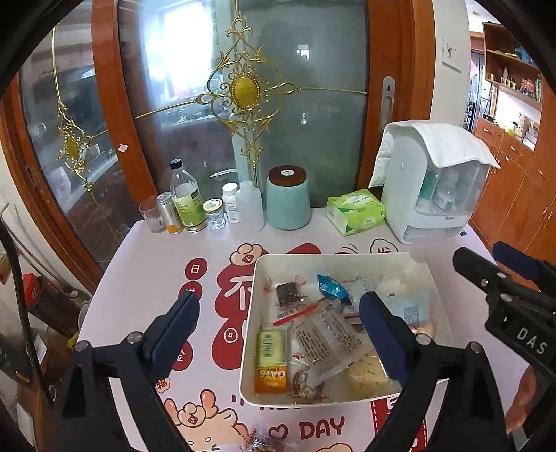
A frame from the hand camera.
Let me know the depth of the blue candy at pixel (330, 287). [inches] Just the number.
13.9
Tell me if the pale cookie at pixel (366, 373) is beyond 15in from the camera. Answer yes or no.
No.
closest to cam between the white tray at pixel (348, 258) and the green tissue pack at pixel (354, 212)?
white tray
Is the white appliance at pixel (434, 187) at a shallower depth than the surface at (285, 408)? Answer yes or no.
No.
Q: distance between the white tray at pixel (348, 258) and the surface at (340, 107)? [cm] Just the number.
35.6
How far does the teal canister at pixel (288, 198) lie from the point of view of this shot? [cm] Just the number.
46.1
